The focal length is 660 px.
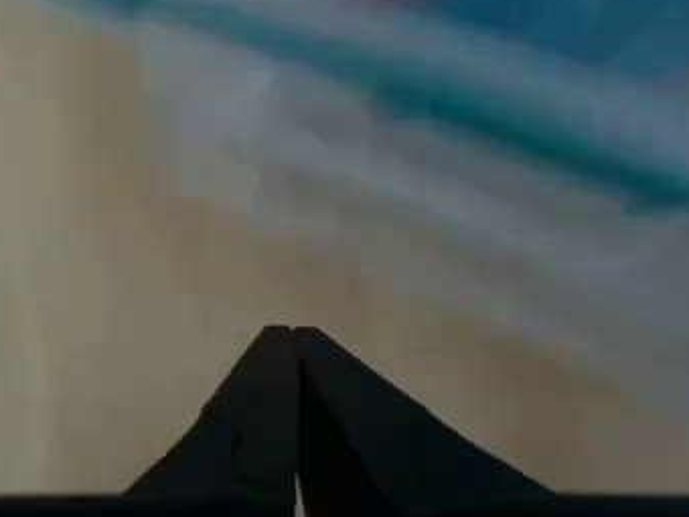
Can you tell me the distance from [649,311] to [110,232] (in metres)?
0.151

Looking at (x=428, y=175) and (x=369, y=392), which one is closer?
(x=369, y=392)

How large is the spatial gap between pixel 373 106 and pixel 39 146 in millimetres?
105

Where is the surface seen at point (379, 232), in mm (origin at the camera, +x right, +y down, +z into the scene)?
(9, -8, 191)

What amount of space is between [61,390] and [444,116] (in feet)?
0.449

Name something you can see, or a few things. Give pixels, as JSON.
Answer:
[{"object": "container", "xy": [396, 65]}]

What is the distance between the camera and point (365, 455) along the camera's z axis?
67mm

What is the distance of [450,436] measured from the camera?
72mm

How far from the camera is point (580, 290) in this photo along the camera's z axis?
0.618 ft

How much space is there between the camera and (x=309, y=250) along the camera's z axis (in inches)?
7.45

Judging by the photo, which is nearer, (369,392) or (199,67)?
(369,392)

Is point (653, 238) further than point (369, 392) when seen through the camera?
Yes

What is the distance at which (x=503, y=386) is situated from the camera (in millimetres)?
182

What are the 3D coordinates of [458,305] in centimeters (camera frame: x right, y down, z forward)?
(3.0, 1.3, 18.7)

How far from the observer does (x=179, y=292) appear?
185mm

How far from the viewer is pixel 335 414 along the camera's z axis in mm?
76

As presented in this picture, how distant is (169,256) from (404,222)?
6.9 centimetres

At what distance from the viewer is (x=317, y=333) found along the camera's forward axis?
10.4 centimetres
